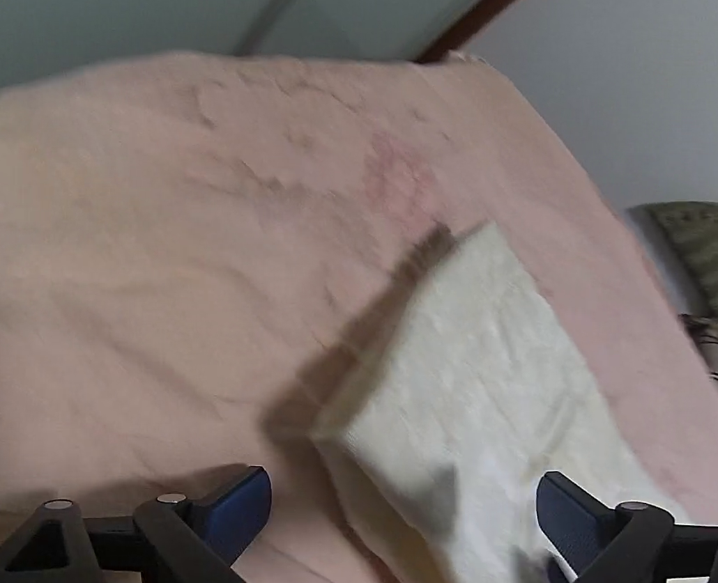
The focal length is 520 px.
depth of the surface at (342,47) - 1040 mm
the surface at (304,322) depth - 210 mm
deeper object, the surface at (509,3) vs the surface at (151,34) - The surface at (509,3)
